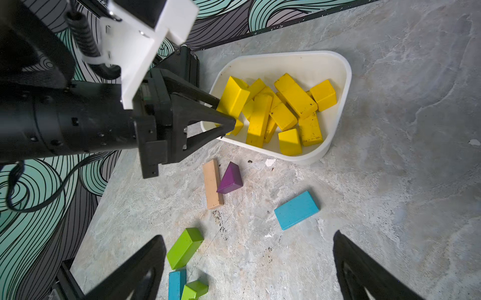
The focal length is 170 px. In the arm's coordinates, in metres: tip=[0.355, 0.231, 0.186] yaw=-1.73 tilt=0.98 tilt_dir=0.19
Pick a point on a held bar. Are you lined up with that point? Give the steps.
Held bar: pixel (233, 97)
Where the gripper would land, going straight down: (303, 237)
Error right in the image ≈ -0.033 m
Error up in the image ≈ 0.135 m
Image right, in the arm's axes = (cos(yaw), sin(yaw)) = (cos(-1.73), sin(-1.73)) = (-0.159, -0.987)
Image up, in the arm's axes = (-sin(yaw), cos(yaw)) = (0.987, -0.159)
Move = error right × image right + error up × image up = -0.033 × (-0.159, -0.987) + 0.135 × (0.987, -0.159) = (0.138, 0.011) m
Goal = tip + move = (0.355, 0.231) + (0.138, 0.011) = (0.493, 0.242) m
Length of the move = √(0.138² + 0.011²) = 0.138 m
Lined up (within 0.02 m)? 0.138 ≥ 0.02, so no
